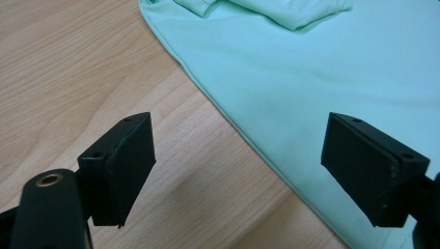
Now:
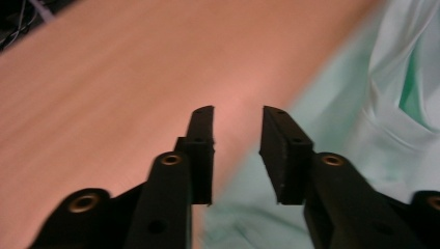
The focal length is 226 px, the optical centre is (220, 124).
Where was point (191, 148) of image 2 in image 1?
on the gripper
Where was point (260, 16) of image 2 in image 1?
out of view
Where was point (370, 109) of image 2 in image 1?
out of view
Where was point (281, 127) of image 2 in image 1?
on the gripper
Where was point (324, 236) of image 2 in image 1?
on the gripper
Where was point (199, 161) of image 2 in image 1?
on the gripper
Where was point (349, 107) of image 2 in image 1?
out of view
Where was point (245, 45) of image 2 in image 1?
out of view
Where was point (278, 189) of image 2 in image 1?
on the gripper
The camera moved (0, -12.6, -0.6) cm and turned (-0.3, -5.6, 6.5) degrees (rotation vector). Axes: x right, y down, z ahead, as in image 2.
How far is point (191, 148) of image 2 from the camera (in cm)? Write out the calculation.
In image 1: it moves with the camera, so can't triangulate
Depth by eye: about 8.1 cm
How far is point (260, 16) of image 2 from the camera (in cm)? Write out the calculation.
In image 1: out of view, so can't triangulate
Depth by eye: about 25.9 cm
